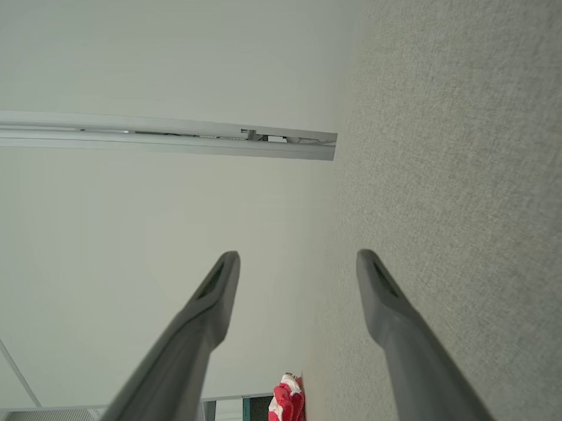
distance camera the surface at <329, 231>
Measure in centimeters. 40.8 cm
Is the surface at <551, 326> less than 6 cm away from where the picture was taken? No
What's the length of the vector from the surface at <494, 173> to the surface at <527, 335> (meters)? 0.071 m
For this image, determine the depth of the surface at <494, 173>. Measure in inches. 5.0 in
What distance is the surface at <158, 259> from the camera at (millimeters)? 833 mm
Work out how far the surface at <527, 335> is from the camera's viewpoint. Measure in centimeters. 10.3 cm
